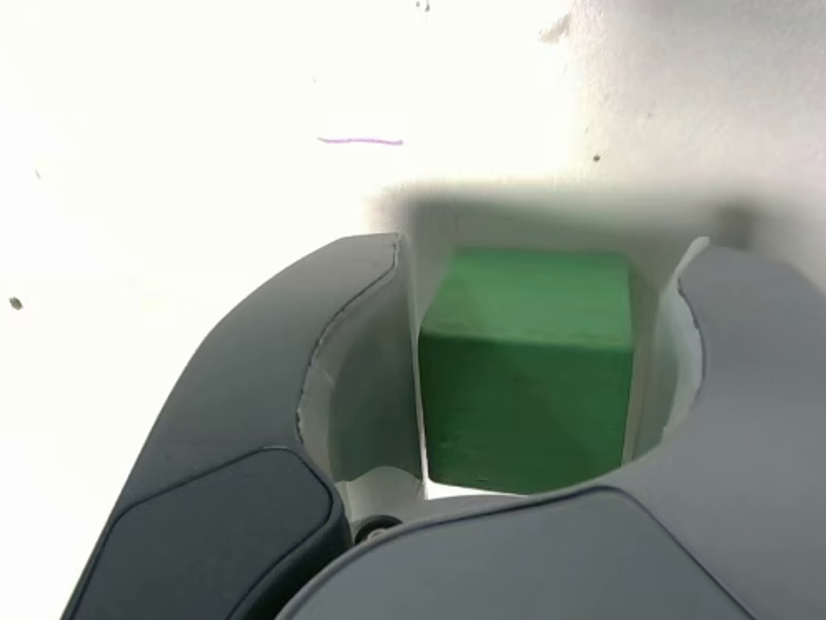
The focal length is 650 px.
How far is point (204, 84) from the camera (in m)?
0.154
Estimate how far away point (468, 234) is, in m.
0.156
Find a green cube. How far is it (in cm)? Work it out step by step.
Pixel: (530, 367)
Opposite edges: (420, 364), (632, 376)
Span in the image = √((632 − 420)² + (376 − 364)²) = 212 px
Real span ≈ 4.0 cm
Distance from the camera = focal length × real span ÷ span in the image = 650 × 4.0 ÷ 212 = 12.3 cm
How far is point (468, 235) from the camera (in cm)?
15.6
